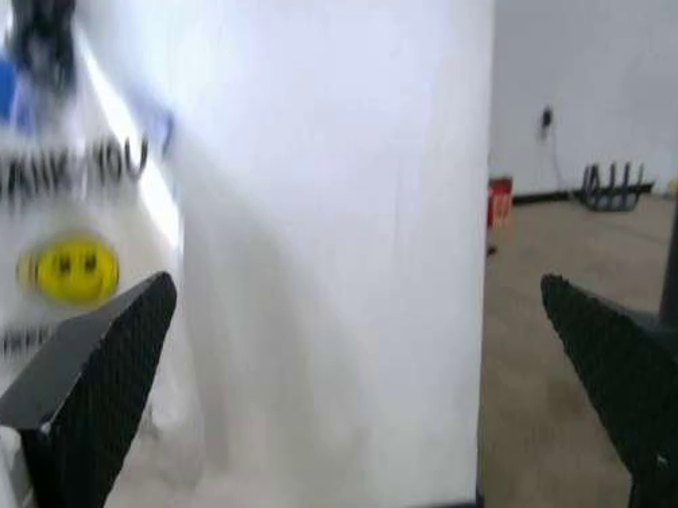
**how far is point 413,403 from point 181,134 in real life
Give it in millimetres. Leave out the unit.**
416

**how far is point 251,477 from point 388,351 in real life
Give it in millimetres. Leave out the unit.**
240

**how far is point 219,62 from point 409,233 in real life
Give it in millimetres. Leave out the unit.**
285

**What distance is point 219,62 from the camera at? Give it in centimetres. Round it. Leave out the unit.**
51

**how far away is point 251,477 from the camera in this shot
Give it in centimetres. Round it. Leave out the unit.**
62

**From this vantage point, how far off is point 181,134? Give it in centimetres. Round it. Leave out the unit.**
52

